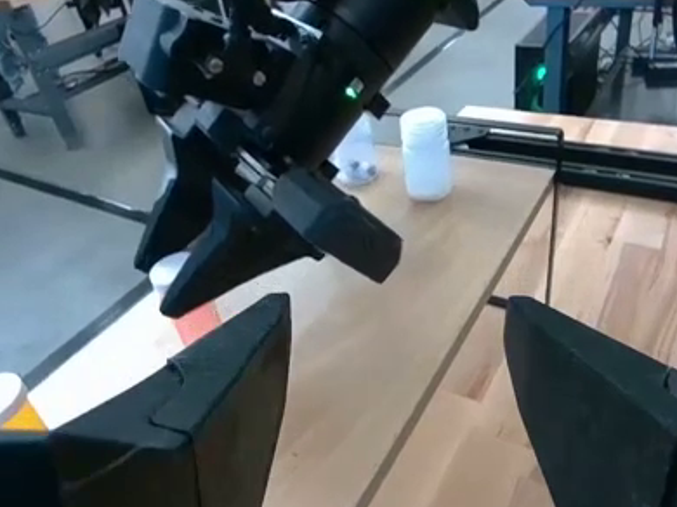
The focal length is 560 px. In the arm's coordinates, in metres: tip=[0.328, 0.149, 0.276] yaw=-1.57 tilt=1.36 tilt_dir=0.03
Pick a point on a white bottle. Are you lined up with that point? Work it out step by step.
White bottle: at (426, 151)
Spot straight below the gripper: below the picture
Offset right in the picture ≈ 0.024 m
Offset up in the picture ≈ 0.287 m
Picture right, in the arm's axes = (cos(yaw), sin(yaw)) = (cos(-1.57), sin(-1.57)) = (0.001, -1.000)
Picture up, in the arm's axes = (-sin(yaw), cos(yaw)) = (1.000, 0.001)
Move = offset right × picture right + offset up × picture up = 0.024 × (0.001, -1.000) + 0.287 × (1.000, 0.001) = (0.287, -0.024) m
Target = tip + move = (0.328, 0.149) + (0.287, -0.024) = (0.615, 0.125) m
Length of the move = √(0.287² + (-0.024)²) = 0.288 m
Lined up (within 0.02 m)? 0.288 ≥ 0.02, so no
